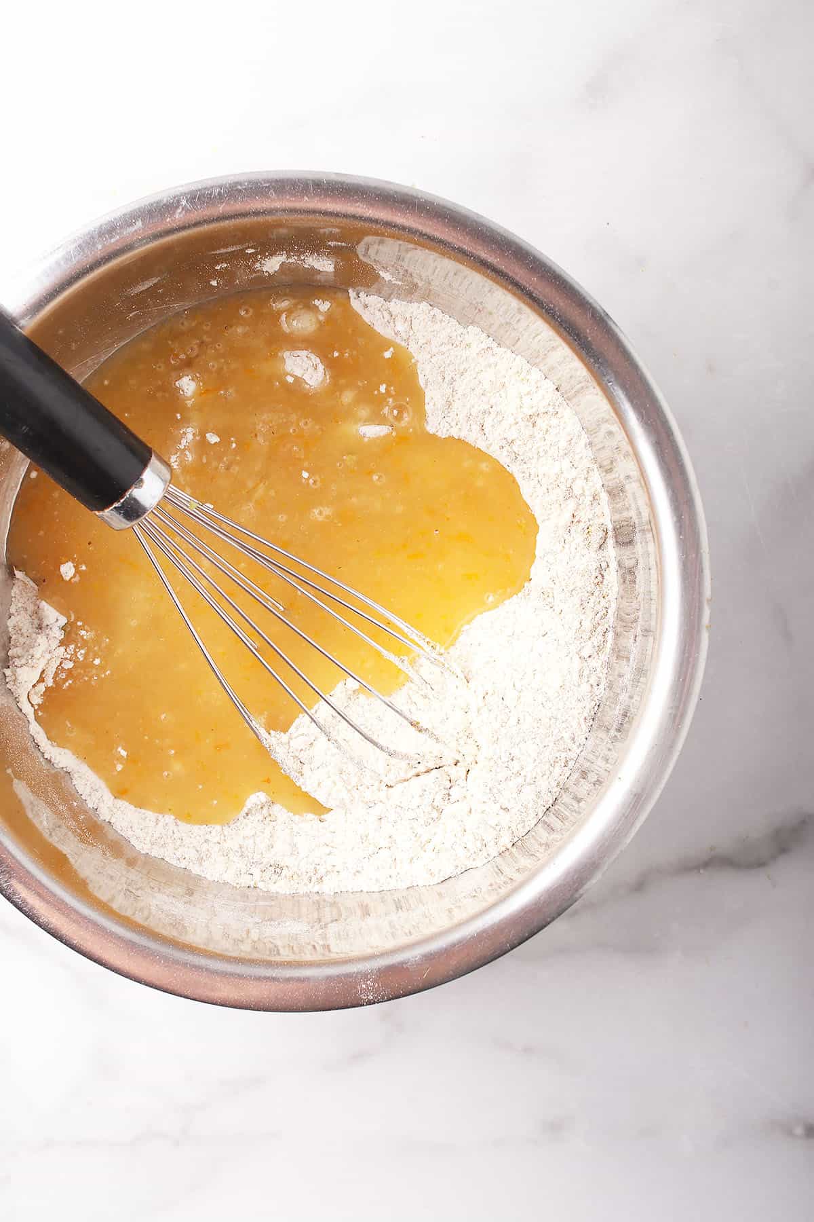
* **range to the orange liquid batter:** 13 in
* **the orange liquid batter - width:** 6 in
